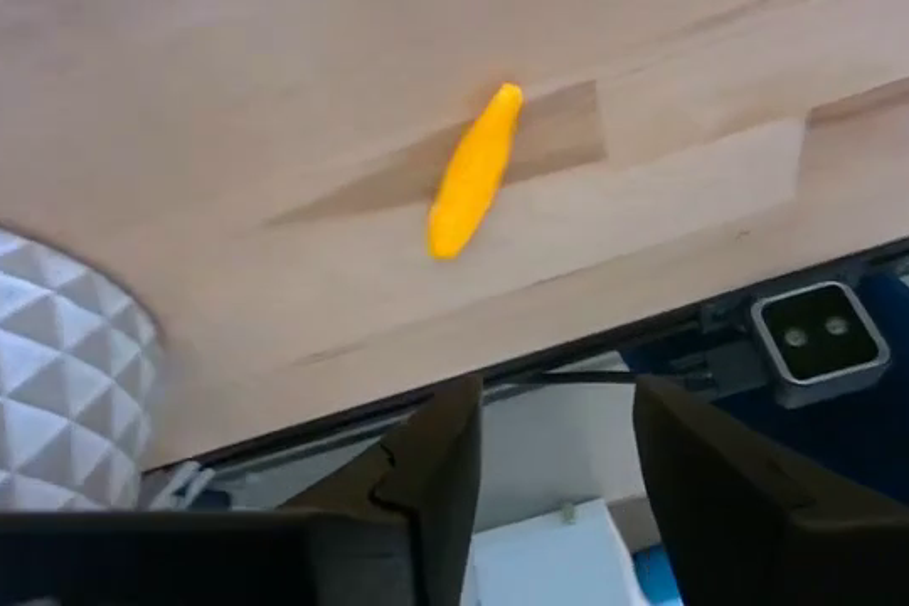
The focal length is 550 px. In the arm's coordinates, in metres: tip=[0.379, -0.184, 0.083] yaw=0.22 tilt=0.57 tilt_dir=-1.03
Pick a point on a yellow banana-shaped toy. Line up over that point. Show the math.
Yellow banana-shaped toy: at (478, 159)
Where the gripper would land: (492, 146)
Offset right in the picture ≈ -0.005 m
Offset up in the picture ≈ -0.004 m
Picture right, in the arm's axes = (cos(yaw), sin(yaw)) = (cos(0.22), sin(0.22)) = (0.976, 0.218)
Picture up, in the arm's axes = (-sin(yaw), cos(yaw)) = (-0.218, 0.976)
Move = offset right × picture right + offset up × picture up = -0.005 × (0.976, 0.218) + (-0.004) × (-0.218, 0.976) = (-0.004, -0.005) m
New position = tip + move = (0.379, -0.184) + (-0.004, -0.005) = (0.375, -0.189) m
Length of the move = √((-0.004)² + (-0.005)²) = 0.006 m
Lined up before the move (within 0.02 m)? 0.006 < 0.02, so yes
